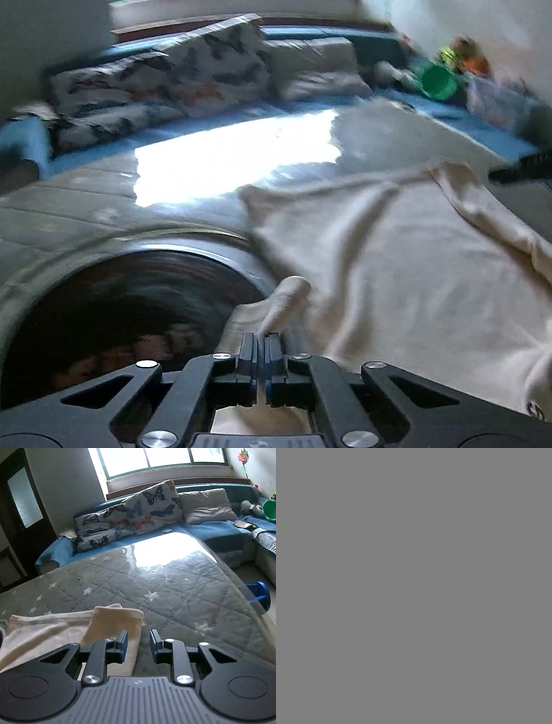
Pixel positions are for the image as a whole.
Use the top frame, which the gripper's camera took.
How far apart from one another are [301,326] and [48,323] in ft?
0.647

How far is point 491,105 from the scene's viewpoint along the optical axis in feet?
5.314

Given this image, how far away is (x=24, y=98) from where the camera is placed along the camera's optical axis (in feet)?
4.483

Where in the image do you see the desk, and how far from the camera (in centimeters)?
(82, 204), 35.2 centimeters

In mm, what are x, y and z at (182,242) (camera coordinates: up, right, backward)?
(-16, -85, -304)

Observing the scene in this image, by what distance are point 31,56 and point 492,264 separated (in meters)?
1.984

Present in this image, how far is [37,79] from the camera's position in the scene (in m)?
1.363

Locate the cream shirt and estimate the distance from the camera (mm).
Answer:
(412, 264), 272 mm

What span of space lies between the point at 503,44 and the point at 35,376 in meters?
2.494

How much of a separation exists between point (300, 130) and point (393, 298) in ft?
1.120

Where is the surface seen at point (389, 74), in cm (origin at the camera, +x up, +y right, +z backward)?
(98.2, 73.6, -202.0)

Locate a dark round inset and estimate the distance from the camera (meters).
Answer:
(129, 307), 0.241 meters

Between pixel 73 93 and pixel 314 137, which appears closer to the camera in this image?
pixel 314 137

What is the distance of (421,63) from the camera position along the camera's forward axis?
2137 mm

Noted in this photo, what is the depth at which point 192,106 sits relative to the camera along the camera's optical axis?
1.549 metres

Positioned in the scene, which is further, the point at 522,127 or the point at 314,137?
the point at 522,127

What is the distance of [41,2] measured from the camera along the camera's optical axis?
3.839ft

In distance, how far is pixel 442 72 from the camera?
6.075 feet

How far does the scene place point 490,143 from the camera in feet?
4.622

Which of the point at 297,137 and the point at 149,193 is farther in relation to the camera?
the point at 297,137
